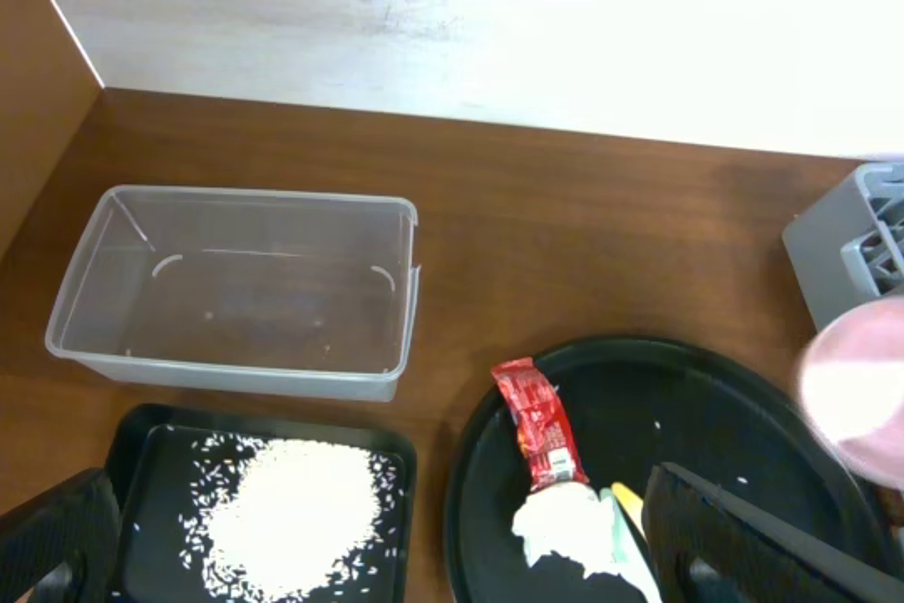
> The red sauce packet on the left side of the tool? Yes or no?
no
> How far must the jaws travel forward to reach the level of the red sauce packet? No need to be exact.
31 centimeters forward.
